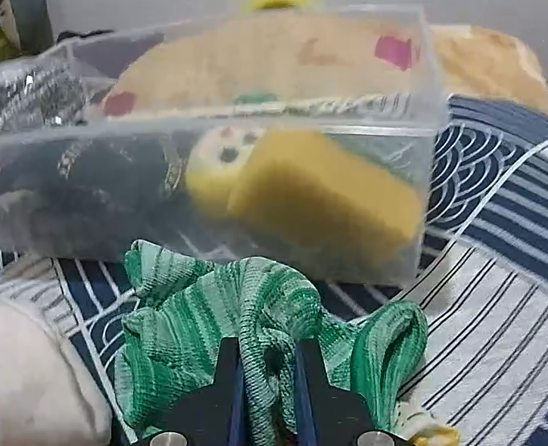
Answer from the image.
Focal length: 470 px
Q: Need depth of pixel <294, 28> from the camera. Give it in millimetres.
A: The depth is 270 millimetres.
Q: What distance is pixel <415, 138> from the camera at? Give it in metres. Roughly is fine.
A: 0.13 metres.
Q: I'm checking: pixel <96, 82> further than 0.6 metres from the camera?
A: no
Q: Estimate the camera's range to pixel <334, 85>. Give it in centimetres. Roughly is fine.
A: Somewhere near 29 centimetres.
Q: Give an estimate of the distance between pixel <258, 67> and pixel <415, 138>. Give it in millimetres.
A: About 186 millimetres apart.
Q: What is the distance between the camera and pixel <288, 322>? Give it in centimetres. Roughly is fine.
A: Roughly 13 centimetres from the viewpoint.
